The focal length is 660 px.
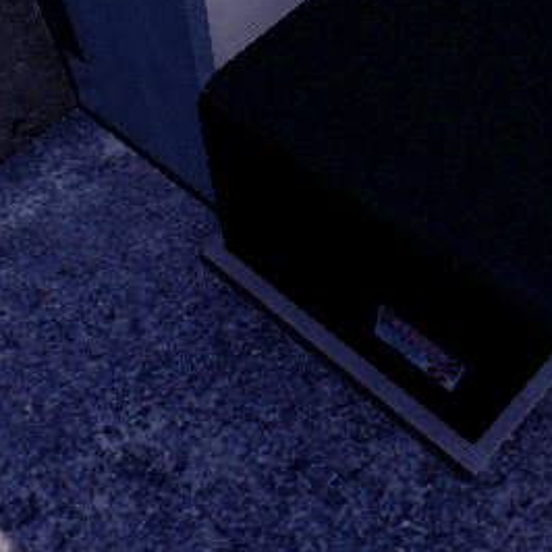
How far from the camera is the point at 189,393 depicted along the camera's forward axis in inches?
114

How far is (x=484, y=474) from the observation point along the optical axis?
2699mm

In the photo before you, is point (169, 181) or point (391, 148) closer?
point (391, 148)

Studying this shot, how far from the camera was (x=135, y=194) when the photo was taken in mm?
3453

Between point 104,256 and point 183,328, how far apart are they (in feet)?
1.95

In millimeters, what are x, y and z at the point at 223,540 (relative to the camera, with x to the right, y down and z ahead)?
(-221, 1041, 2580)

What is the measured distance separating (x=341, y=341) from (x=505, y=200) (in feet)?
3.53

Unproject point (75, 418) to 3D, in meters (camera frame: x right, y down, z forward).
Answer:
(-0.90, 0.63, 2.84)

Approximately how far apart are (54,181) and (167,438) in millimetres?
1599

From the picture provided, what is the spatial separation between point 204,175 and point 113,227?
0.59m

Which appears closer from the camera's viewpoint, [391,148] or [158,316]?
[391,148]

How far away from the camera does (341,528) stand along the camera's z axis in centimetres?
260

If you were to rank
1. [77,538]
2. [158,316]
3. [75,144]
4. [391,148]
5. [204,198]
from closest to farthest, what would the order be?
[391,148] < [77,538] < [158,316] < [204,198] < [75,144]

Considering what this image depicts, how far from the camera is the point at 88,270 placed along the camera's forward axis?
10.6 ft

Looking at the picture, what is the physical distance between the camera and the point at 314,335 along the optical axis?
9.44ft

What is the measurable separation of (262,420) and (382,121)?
1.35 meters

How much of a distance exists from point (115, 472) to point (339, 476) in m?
0.93

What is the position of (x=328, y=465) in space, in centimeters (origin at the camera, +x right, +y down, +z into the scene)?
(20, 77, 272)

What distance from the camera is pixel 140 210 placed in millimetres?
3398

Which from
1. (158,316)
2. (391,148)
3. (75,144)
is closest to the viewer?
(391,148)

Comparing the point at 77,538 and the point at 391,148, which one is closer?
the point at 391,148

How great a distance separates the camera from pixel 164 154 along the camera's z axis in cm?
331

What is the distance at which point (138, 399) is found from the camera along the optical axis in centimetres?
288
